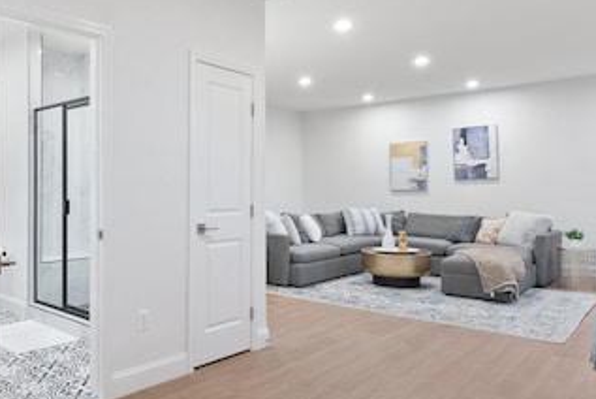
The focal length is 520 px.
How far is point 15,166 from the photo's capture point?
14.5ft

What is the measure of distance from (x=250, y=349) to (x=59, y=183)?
7.16 feet

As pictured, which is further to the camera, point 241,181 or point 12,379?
point 241,181

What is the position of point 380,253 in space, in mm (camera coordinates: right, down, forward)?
(906, 625, 6467)

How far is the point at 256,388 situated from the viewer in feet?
10.3

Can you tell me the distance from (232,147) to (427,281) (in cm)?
418

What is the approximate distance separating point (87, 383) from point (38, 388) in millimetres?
286

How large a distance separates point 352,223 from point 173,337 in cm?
537

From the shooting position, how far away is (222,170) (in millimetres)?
3546

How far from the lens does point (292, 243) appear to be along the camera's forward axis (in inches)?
263

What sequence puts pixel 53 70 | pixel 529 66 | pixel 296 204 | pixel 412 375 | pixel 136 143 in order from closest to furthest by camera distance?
pixel 136 143
pixel 412 375
pixel 53 70
pixel 529 66
pixel 296 204

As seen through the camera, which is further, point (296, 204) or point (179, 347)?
point (296, 204)

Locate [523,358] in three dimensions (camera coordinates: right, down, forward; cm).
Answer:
(151, 110, 407)

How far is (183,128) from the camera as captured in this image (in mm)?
3201

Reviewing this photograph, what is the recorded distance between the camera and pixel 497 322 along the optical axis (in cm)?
505

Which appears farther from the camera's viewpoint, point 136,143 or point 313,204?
point 313,204

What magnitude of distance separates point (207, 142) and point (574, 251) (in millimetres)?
5579

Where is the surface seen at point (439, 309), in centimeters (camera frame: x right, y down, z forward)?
(130, 106, 547)

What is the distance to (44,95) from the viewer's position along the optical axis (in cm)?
429

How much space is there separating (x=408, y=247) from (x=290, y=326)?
3.16 meters

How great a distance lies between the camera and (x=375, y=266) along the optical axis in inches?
255

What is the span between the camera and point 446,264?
617cm

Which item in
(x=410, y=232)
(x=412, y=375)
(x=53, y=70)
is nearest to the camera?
(x=412, y=375)
